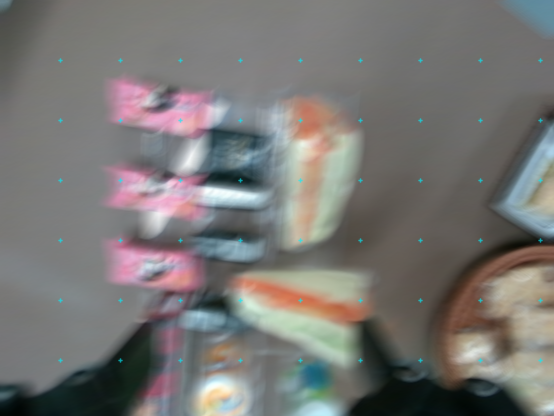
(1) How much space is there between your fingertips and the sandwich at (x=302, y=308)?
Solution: 6.0 inches
